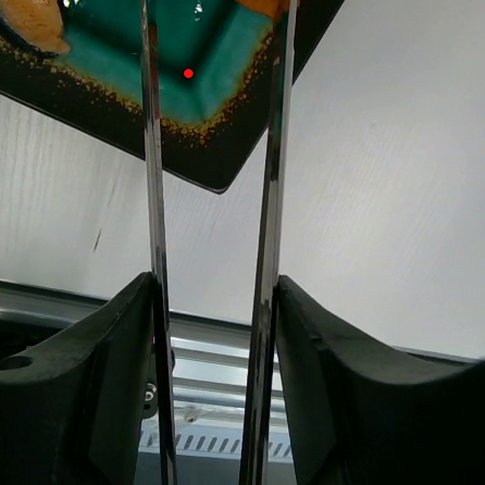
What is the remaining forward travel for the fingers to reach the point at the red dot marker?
0.123 m.
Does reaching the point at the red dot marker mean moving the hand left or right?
Left.
